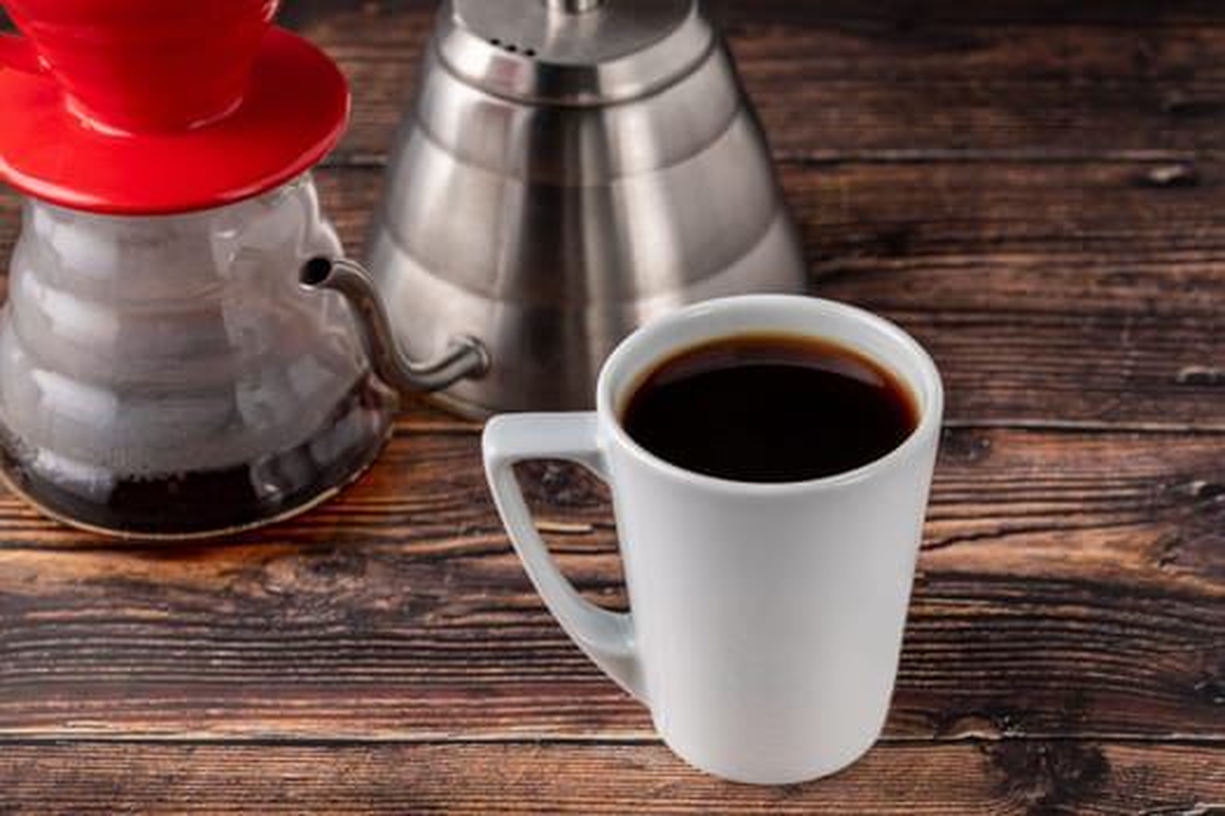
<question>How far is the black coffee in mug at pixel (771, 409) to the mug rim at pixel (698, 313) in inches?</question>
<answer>1.3</answer>
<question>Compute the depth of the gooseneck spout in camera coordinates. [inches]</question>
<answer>37.2</answer>
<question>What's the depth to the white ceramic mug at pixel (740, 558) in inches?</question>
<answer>31.1</answer>
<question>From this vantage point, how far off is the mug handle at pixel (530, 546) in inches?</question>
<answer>33.1</answer>
